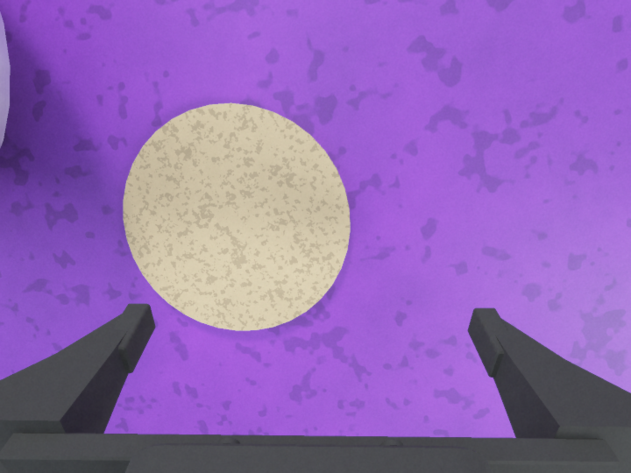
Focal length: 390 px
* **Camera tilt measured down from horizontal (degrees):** 75
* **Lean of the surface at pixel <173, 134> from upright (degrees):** 90
